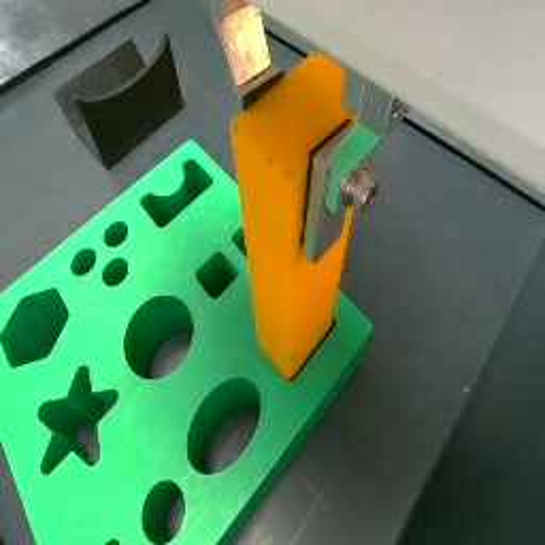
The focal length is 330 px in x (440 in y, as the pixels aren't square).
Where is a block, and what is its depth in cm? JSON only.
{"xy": [101, 441], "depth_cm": 22.0}
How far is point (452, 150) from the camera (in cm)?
37.9
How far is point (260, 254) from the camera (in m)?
0.159
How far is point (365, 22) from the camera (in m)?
0.070
